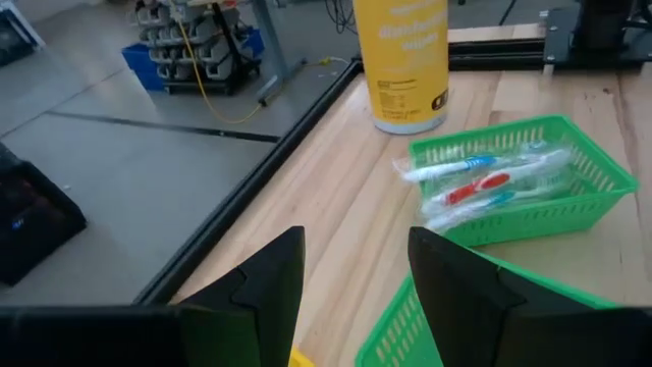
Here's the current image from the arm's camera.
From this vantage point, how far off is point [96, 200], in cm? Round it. 214 cm
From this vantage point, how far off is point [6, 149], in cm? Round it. 173 cm
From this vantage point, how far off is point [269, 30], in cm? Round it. 260 cm
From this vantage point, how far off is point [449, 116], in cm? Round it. 46 cm
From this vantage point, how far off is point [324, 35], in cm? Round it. 340 cm
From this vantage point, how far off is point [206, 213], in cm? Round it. 178 cm
